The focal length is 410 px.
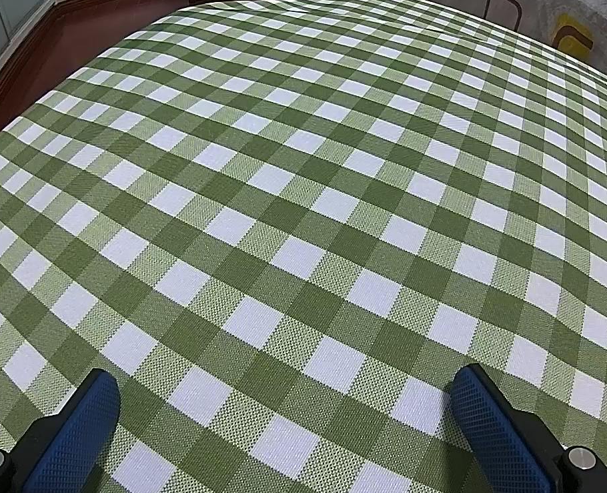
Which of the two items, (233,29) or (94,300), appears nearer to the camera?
(94,300)

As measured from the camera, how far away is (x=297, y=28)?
10.40 inches

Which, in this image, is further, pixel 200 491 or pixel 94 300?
pixel 94 300

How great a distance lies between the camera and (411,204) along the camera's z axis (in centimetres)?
15.8

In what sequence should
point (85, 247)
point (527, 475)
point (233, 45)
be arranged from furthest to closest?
point (233, 45), point (85, 247), point (527, 475)

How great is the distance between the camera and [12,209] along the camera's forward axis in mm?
153

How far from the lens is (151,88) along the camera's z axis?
0.680ft

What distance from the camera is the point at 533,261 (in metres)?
0.14

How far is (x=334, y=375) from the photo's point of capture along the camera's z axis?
0.12 m

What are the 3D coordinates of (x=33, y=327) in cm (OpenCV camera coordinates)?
(-9.5, 2.8, 11.9)

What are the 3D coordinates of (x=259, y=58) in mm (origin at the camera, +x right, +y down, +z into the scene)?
(-26, -116, 232)

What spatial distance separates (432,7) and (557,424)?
0.42 metres

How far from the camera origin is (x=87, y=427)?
0.08 m

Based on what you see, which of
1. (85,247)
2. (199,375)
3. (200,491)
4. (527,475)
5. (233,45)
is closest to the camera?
(527,475)

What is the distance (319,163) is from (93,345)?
114 mm

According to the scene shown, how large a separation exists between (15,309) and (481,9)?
33.38 inches

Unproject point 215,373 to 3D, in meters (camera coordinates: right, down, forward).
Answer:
(-0.026, 0.037, 0.114)

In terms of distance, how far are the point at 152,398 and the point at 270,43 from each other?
0.23 meters

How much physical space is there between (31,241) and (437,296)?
0.521 ft

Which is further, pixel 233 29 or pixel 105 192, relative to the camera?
pixel 233 29

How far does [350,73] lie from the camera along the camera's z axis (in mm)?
222

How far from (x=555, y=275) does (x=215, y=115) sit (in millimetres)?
170

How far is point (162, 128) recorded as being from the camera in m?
0.18
